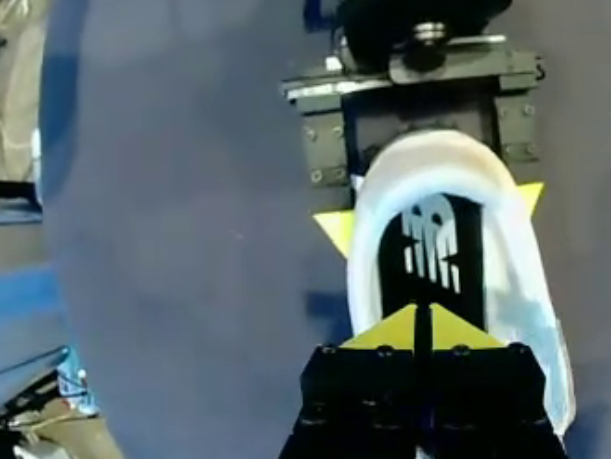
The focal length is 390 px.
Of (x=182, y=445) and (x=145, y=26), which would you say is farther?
(x=182, y=445)

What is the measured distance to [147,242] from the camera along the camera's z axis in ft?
0.951

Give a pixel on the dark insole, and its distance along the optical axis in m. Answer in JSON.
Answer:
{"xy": [435, 246], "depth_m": 0.197}

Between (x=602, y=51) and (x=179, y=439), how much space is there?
46.4cm

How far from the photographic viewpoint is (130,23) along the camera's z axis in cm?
28.4

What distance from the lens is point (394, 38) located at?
140 mm

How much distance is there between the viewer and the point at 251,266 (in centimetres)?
26.7

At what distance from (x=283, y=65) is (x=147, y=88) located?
0.117m

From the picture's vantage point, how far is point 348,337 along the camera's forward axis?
25.2cm

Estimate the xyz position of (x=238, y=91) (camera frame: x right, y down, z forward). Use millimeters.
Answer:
(-50, -92, 259)

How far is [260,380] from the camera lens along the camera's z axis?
10.85 inches

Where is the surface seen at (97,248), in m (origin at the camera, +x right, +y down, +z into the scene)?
(-0.184, 0.023, 0.307)

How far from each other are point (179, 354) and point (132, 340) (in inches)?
1.95

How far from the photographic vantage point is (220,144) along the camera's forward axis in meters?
0.266

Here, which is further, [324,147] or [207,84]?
[207,84]

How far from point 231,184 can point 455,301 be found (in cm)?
16.2

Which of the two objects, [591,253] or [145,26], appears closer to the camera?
[591,253]

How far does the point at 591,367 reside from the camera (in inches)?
8.36
